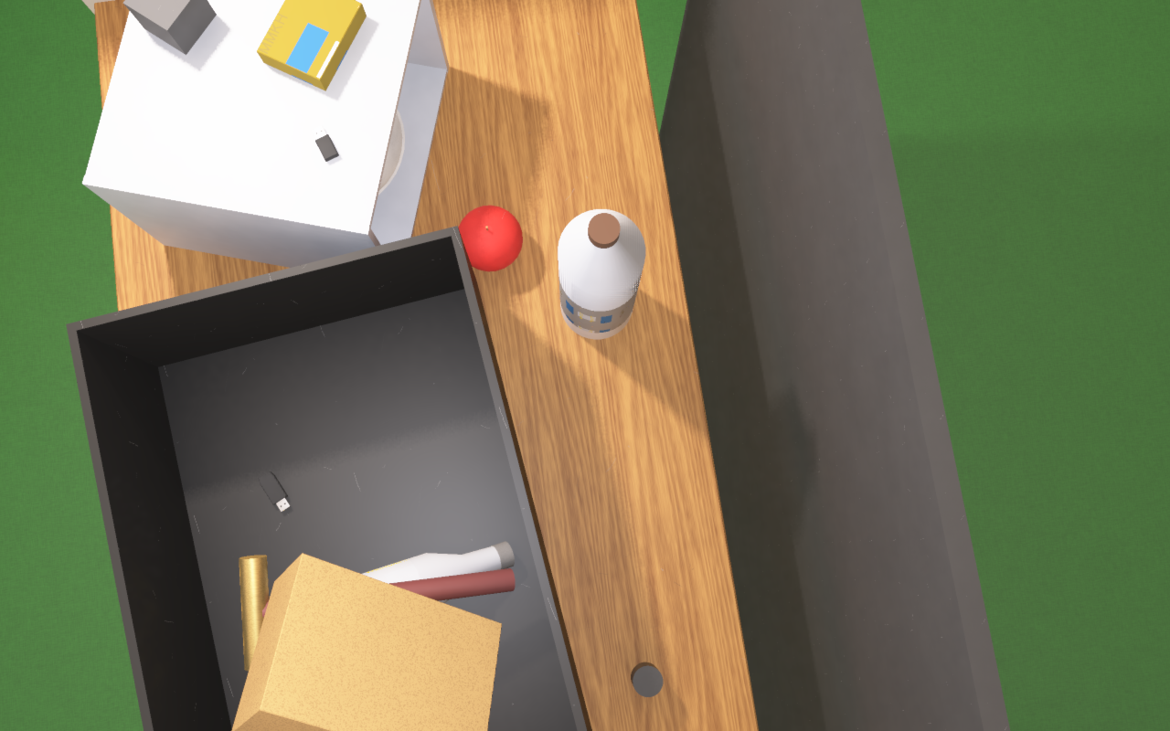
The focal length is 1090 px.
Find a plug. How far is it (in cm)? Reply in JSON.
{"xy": [324, 143], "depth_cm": 110.9}
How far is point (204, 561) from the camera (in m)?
1.261
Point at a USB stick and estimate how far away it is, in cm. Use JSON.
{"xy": [274, 491], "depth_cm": 126.5}
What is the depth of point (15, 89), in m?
2.282
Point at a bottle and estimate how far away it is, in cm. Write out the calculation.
Pixel: (600, 272)
Opposite edges: (559, 276), (641, 272)
Size in the image = sqrt((641 - 559)**2 + (276 - 272)**2) = 82 px
True size ~ 8.1 cm
Depth = focal length * true size / size in the image = 1090 * 8.1 / 82 = 107.7 cm
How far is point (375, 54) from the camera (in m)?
1.134
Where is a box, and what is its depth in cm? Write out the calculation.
Pixel: (312, 38)
Opposite edges: (277, 13), (346, 51)
Size in the image = sqrt((346 - 277)**2 + (51 - 13)**2) = 79 px
True size ~ 7.9 cm
Depth = focal length * true size / size in the image = 1090 * 7.9 / 79 = 109.0 cm
